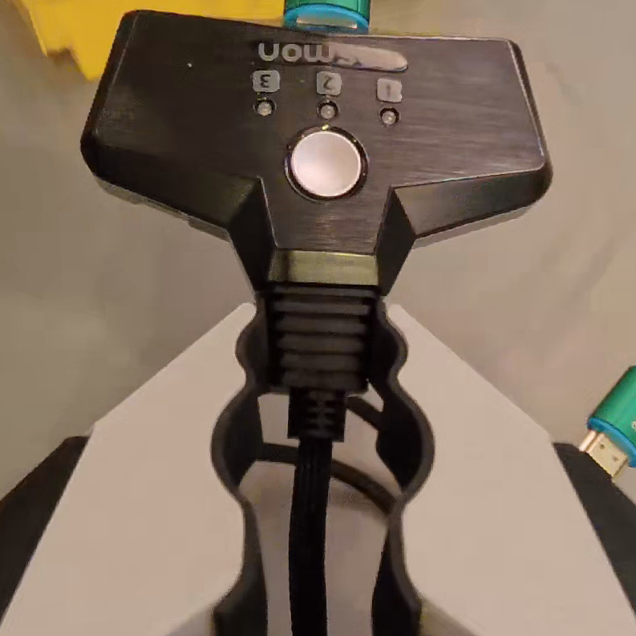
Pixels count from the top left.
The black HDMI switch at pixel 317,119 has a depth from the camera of 138 millimeters.
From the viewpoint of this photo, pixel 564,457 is 90 millimeters away.
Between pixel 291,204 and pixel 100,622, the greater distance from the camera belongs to pixel 291,204.
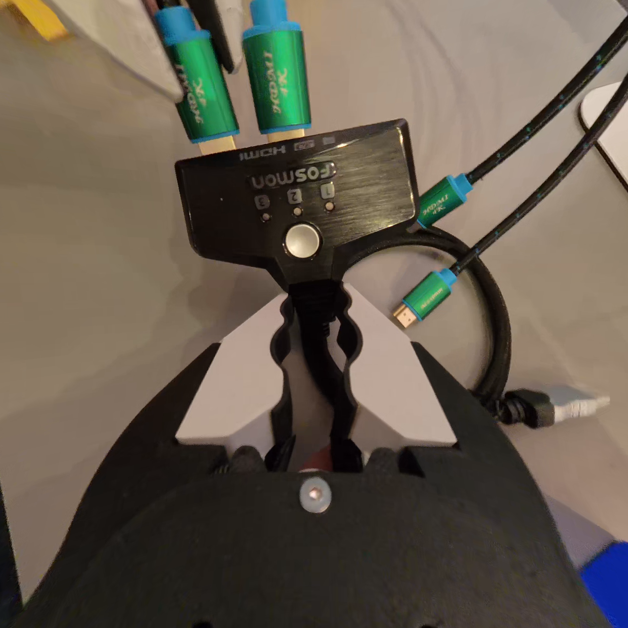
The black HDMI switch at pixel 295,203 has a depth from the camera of 108 millimeters.
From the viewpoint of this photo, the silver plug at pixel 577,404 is 155 millimeters away.
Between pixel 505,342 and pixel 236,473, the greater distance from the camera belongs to pixel 505,342.
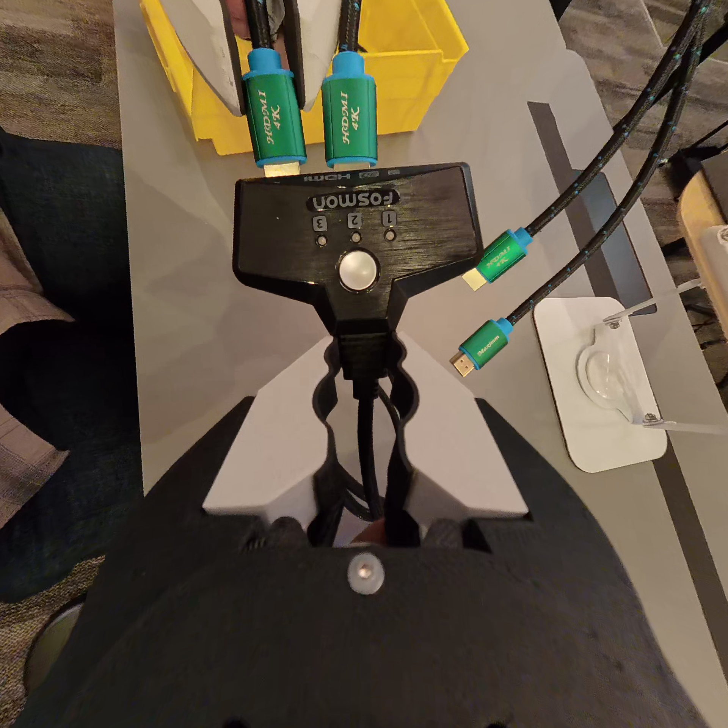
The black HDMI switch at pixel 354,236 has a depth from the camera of 117 millimeters.
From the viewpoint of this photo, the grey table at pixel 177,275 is 297 millimeters away.
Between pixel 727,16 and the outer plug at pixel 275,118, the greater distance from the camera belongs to pixel 727,16.
